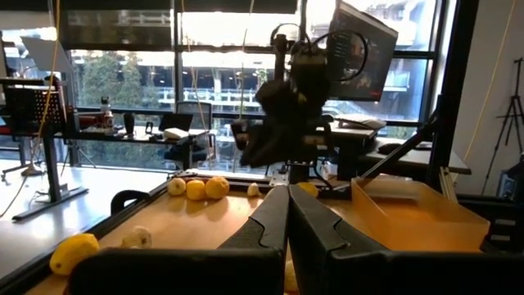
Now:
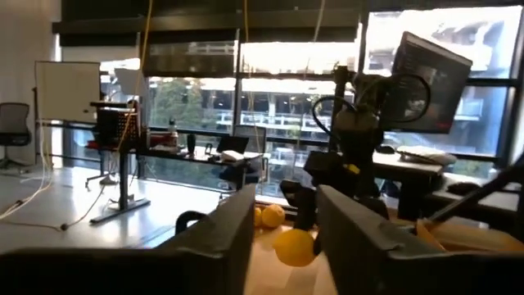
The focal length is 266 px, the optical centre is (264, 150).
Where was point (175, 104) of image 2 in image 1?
[109, 82]
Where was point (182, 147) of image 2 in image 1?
[119, 128]
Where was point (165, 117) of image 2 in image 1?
[98, 97]
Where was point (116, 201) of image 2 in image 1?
[45, 193]
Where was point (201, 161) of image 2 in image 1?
[141, 141]
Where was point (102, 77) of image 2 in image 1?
[7, 49]
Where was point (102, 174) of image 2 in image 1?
[23, 165]
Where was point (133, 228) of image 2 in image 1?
[70, 219]
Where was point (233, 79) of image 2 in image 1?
[172, 53]
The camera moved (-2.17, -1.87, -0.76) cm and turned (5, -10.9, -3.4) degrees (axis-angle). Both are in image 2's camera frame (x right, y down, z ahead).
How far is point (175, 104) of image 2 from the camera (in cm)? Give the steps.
Same point in image 1: (109, 82)
Lens distortion: small
Corrected for the turn = (109, 82) rotated by (-5, 10.9, 3.4) degrees = (176, 104)
Parallax in x = 176 − 175 = 1 px, too small to triangulate
Estimated depth ≈ 385.3 cm
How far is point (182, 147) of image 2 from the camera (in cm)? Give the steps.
Same point in image 1: (119, 128)
Lens distortion: small
Corrected for the turn = (119, 128) rotated by (-5, 10.9, 3.4) degrees = (180, 146)
Parallax in x = 180 − 182 = -2 px, too small to triangulate
Estimated depth ≈ 252.6 cm
